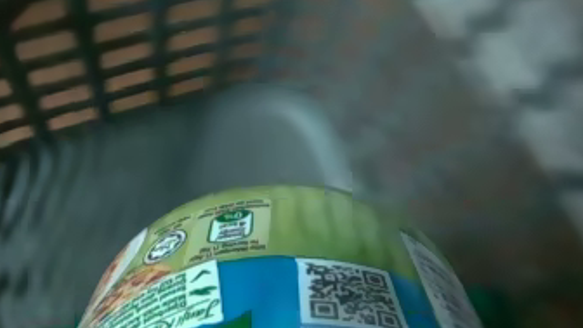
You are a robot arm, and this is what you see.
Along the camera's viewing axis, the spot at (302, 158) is 33.4 cm out.
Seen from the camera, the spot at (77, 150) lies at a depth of 32.2 cm.
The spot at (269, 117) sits 33.9 cm from the camera.
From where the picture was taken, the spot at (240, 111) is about 33.9 cm away.
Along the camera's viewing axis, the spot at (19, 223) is 30.6 cm out.
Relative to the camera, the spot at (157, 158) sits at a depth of 33.3 cm.
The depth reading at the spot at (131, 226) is 31.8 cm.
